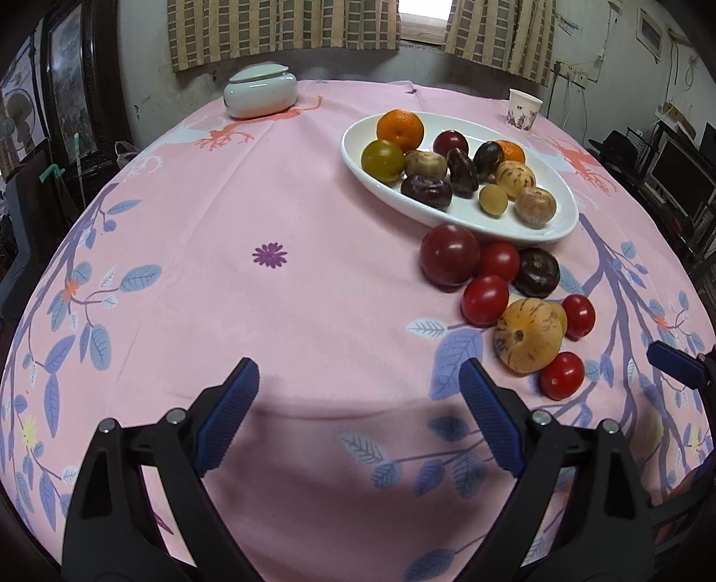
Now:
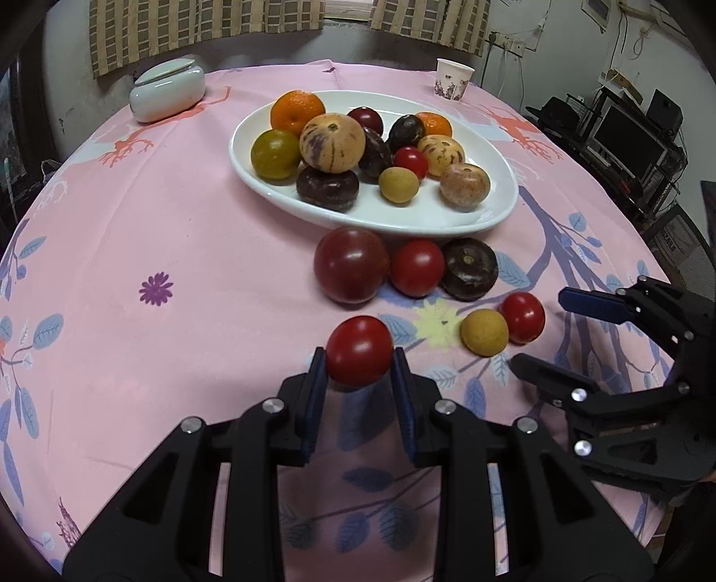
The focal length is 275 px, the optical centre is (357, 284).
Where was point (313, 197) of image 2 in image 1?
[418, 199]
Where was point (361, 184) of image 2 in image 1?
[453, 194]
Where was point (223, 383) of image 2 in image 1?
[334, 335]
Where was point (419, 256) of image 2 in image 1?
[501, 255]
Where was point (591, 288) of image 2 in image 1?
[635, 308]
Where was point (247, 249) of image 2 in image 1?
[358, 234]
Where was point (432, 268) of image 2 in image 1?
[509, 266]
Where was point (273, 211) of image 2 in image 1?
[379, 206]
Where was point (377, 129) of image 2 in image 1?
[465, 151]
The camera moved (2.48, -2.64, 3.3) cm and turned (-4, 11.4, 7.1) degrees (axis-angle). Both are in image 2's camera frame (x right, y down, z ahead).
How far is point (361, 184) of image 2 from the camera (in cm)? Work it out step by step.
Same point in image 1: (453, 194)
Lens distortion: too large to triangulate
Depth ≈ 20.7 cm
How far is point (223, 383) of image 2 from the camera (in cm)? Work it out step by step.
Same point in image 1: (334, 335)
Lens distortion: too large to triangulate
Depth ≈ 11.5 cm
